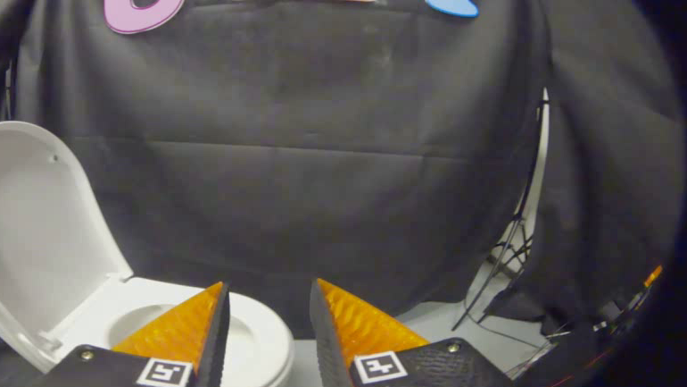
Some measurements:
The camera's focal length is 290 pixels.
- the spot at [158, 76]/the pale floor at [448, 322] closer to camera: the spot at [158, 76]
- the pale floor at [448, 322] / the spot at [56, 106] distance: 151 cm
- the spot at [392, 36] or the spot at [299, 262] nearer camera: the spot at [392, 36]
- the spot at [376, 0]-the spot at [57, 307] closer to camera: the spot at [57, 307]
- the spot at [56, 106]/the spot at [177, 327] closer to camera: the spot at [177, 327]
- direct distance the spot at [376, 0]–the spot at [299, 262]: 76 cm
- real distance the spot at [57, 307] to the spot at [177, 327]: 51 cm
